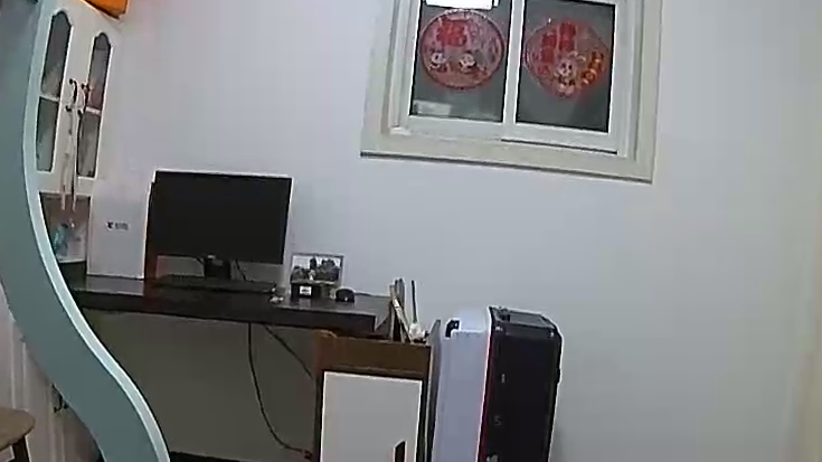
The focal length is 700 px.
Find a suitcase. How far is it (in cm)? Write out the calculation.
Position in the image: (498, 359)
Edges: (432, 439), (549, 449)
Size in pixels = √((549 − 432)² + (449 − 439)²) = 117 px
Real size ≈ 32.2 cm
Depth = focal length × real size ÷ size in pixels = 700 × 32.2 ÷ 117 = 192.6 cm
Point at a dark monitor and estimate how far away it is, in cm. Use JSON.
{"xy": [218, 218], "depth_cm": 219.6}
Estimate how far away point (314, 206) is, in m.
2.299
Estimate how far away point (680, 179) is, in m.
2.305
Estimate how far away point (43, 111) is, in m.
1.846
